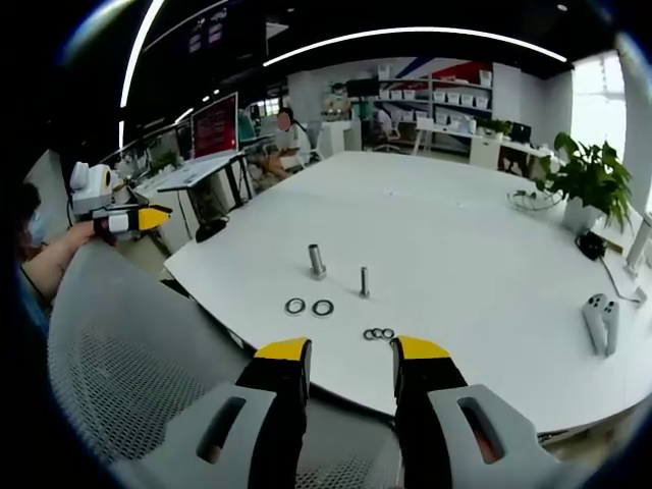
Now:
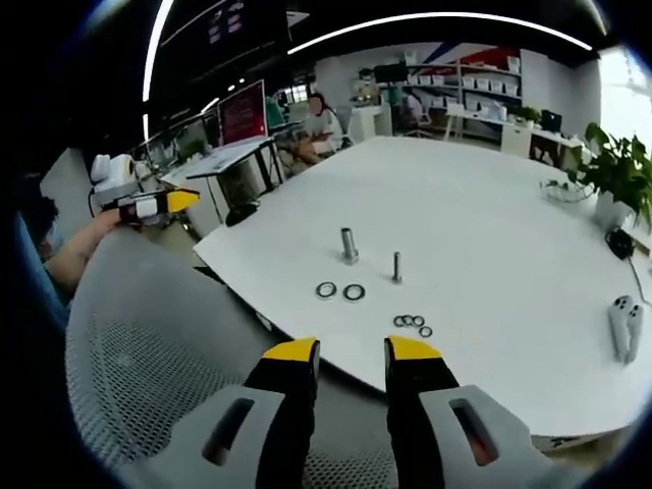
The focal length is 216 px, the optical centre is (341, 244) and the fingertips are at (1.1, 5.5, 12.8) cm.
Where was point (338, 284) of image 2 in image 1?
[307, 300]
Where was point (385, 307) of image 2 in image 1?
[354, 321]
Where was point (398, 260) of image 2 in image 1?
[365, 275]
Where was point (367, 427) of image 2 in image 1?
[348, 439]
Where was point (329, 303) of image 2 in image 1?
[298, 319]
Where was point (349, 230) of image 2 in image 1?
[317, 246]
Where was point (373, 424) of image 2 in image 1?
[353, 436]
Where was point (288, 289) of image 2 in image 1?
[258, 306]
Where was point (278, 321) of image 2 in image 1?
[249, 338]
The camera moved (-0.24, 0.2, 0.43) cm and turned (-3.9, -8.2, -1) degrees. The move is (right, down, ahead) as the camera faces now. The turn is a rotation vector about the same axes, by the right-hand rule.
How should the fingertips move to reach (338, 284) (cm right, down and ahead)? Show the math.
In image 1: (307, 300)
Lens distortion: small
With the camera's turn undone = (307, 300) rotated by (3.9, 8.2, 1) degrees = (338, 284)
Shift in x = 338 - 338 = 0 px, too small to triangulate
Estimated depth ≈ 36.5 cm
Right of the camera = (x - centre x) · depth / focal length = (338 - 341) · 36.5 / 216 = -0.5 cm
Down from the camera = (y - centre y) · depth / focal length = (284 - 244) · 36.5 / 216 = 6.8 cm
From the fingertips = (right, down, depth) - fingertips = (-0.5, 6.8, 36.5) - (1.1, 5.5, 12.8) = (-1.6, 1.3, 23.7) cm
Between the fingers? no
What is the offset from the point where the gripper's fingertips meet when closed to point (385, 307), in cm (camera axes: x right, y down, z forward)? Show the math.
In image 1: (354, 321)
Lens distortion: small
With the camera's turn undone = (354, 321) rotated by (3.9, 8.2, 1) degrees = (384, 307)
Shift in x = 384 - 385 = -1 px, too small to triangulate
Estimated depth ≈ 31.3 cm
Right of the camera ≈ 6.6 cm
Down from the camera ≈ 9.5 cm
From the fingertips = (right, down, depth) - fingertips = (6.6, 9.5, 31.3) - (1.1, 5.5, 12.8) = (5.5, 4.0, 18.5) cm
Between the fingers? no
